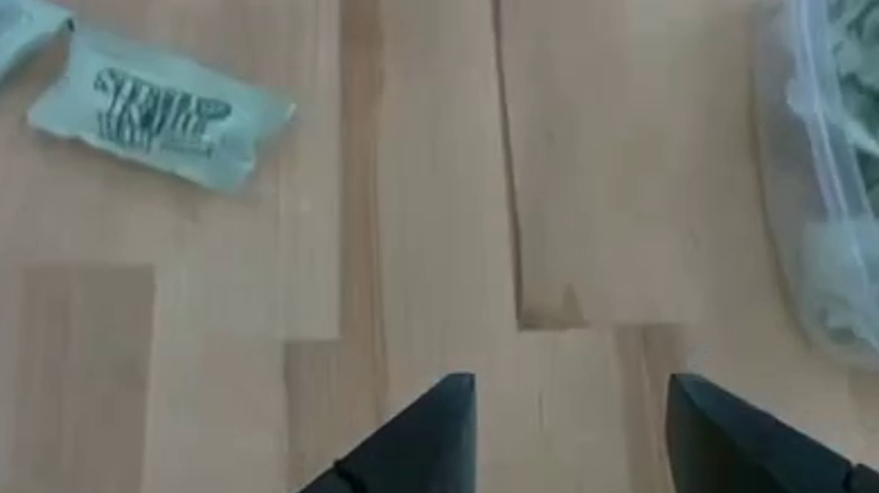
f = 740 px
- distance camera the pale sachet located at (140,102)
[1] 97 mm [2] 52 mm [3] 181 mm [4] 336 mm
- 3
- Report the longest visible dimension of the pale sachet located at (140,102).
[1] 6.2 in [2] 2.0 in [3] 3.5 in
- 2
